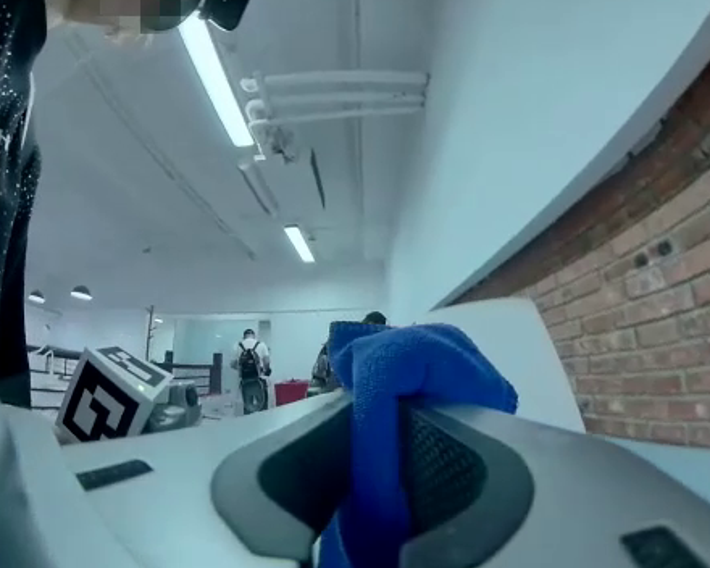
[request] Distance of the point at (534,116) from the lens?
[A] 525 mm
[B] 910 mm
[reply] [A] 525 mm
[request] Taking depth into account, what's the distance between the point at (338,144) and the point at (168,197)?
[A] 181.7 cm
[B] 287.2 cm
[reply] [B] 287.2 cm
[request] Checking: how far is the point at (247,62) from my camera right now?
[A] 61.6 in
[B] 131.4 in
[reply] [A] 61.6 in
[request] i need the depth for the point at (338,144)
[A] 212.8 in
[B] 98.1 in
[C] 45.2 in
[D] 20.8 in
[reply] [B] 98.1 in
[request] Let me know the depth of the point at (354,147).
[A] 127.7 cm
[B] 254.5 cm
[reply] [B] 254.5 cm
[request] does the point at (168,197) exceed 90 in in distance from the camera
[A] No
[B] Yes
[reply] [B] Yes
